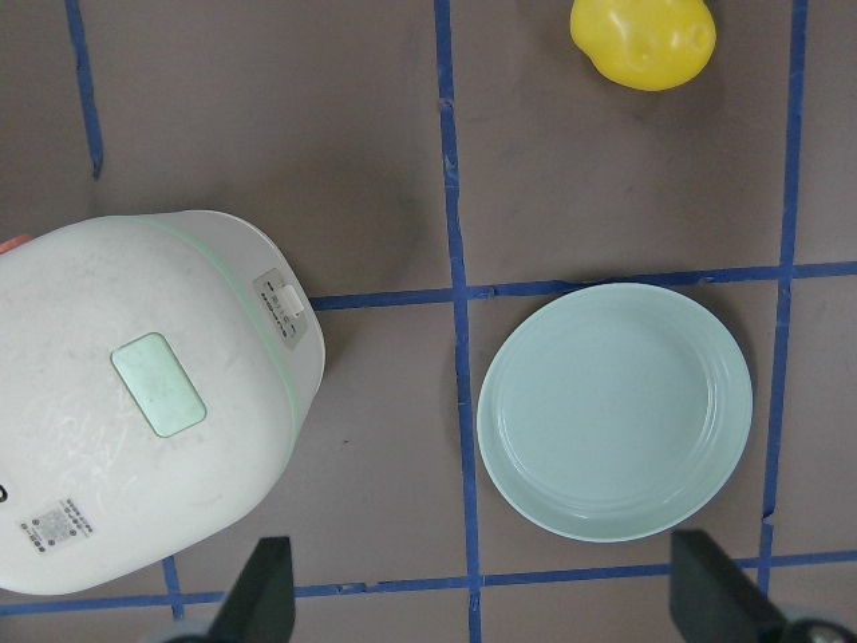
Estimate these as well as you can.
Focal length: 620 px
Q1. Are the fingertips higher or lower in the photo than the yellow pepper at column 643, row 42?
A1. Lower.

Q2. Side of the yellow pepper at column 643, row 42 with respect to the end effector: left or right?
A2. Right.

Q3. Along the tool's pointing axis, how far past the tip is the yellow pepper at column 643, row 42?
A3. 23.6 cm.

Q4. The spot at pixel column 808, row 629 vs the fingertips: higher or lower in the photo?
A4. Lower.

